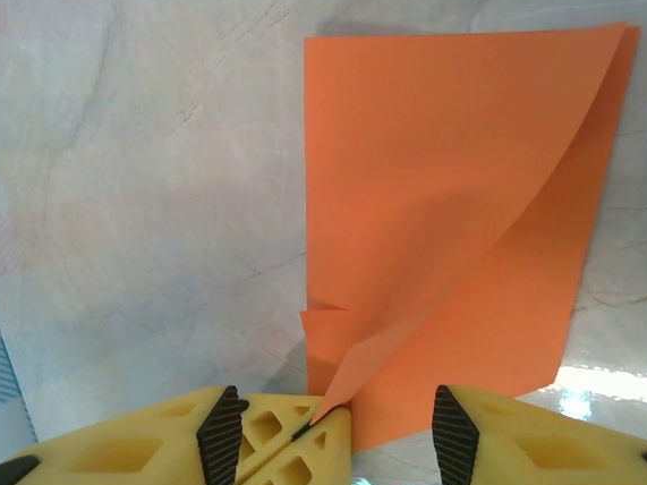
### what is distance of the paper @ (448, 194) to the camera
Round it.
13 cm.

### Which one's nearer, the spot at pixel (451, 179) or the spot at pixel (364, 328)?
The spot at pixel (451, 179).

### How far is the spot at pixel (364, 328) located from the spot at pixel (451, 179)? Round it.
7 cm.

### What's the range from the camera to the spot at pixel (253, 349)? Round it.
22 cm.

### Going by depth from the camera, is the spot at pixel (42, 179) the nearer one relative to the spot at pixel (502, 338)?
No.

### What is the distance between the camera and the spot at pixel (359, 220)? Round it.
16 cm.

